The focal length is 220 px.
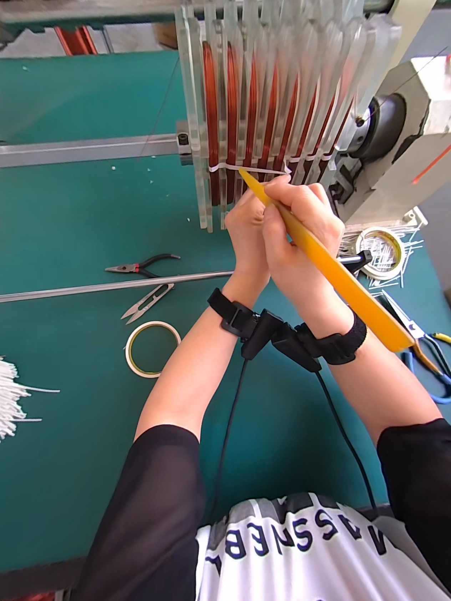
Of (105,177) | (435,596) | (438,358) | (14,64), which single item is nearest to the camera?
(435,596)

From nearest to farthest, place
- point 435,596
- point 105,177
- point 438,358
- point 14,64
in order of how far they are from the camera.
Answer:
point 435,596 < point 438,358 < point 105,177 < point 14,64

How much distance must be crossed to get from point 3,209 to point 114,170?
8.81 inches

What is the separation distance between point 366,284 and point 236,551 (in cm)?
40.7

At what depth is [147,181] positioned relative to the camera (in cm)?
44.4

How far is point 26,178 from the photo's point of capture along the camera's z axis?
0.438 metres

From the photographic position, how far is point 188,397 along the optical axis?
0.246 m

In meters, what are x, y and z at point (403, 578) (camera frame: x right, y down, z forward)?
(0.142, 0.221, 0.173)

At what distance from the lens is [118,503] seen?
178mm

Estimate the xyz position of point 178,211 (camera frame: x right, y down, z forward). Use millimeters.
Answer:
(-91, -174, 422)

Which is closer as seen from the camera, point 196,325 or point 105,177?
point 196,325

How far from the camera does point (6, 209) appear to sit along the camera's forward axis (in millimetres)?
424

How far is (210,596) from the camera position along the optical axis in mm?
165

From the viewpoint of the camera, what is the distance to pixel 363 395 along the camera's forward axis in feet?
0.837

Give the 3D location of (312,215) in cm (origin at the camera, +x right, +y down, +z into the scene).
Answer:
(6.7, -6.6, 16.9)

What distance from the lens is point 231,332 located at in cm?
25.6

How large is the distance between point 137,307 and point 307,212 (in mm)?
304

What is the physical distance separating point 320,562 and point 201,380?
193mm

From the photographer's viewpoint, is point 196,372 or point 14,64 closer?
point 196,372

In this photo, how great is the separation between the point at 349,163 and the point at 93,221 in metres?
0.479

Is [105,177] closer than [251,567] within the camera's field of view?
No

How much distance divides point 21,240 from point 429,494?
67.8 cm

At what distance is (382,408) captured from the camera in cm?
24.5
